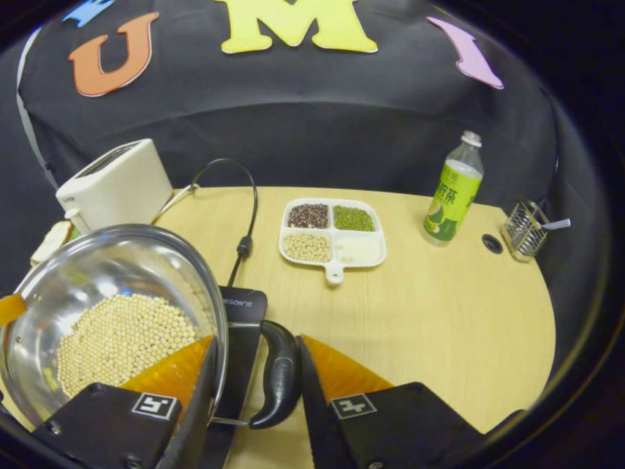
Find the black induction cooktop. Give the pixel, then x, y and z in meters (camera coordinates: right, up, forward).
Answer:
(241, 309), at (-0.065, -0.081, 0.206)

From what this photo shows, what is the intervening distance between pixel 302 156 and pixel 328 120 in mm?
126

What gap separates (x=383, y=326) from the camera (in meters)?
0.259

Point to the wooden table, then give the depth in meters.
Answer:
[442,331], 0.251 meters

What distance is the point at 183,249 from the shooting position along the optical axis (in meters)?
0.176

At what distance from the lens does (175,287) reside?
0.193m

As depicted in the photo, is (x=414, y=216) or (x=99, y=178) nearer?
(x=99, y=178)

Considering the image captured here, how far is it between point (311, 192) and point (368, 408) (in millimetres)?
449

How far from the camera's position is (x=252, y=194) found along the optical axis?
469 mm

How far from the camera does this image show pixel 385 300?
0.950 feet

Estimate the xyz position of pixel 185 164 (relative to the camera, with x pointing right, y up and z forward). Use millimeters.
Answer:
(-330, 222, 546)

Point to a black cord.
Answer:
[245,245]

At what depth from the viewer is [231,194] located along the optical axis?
1.538ft

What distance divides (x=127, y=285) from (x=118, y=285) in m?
0.013

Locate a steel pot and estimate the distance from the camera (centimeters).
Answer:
[106, 272], 18.8 centimeters

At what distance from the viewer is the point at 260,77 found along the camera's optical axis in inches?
16.55

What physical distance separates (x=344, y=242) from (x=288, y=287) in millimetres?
115

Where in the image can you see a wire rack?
(524, 228)

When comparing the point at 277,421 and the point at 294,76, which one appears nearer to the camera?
the point at 277,421

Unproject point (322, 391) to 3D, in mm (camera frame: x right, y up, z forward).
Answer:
(9, -74, 80)

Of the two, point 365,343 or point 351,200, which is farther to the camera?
point 351,200

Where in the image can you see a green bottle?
(453, 192)

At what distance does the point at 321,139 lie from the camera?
53.3 cm
